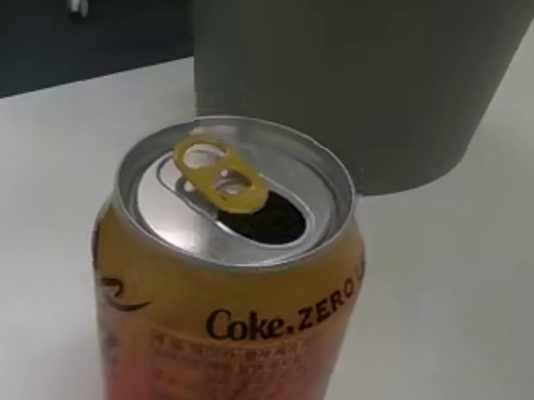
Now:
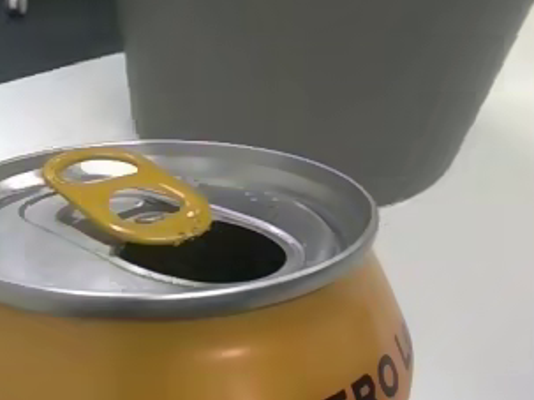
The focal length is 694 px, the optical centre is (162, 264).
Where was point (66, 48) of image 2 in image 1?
[122, 51]
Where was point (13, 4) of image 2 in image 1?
[74, 7]
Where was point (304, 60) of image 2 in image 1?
[337, 69]
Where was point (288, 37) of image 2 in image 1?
[326, 51]
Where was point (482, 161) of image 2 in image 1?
[484, 159]
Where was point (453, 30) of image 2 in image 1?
[455, 51]
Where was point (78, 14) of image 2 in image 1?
[136, 20]
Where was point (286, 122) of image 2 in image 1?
[322, 117]
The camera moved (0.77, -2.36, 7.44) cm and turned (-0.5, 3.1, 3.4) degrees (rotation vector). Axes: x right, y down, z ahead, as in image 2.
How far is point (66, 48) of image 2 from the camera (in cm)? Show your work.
In image 1: (122, 51)
Lens distortion: small
Corrected for the turn = (122, 51) rotated by (0.5, -3.1, -3.4) degrees = (71, 47)
Shift in x = 71 - 66 = 5 px, too small to triangulate
Depth by eye ≈ 189.5 cm
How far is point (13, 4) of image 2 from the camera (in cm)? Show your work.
In image 1: (74, 7)
Lens distortion: small
Corrected for the turn = (74, 7) rotated by (0.5, -3.1, -3.4) degrees = (20, 5)
Shift in x = 20 - 13 = 7 px, too small to triangulate
Depth by eye ≈ 204.3 cm
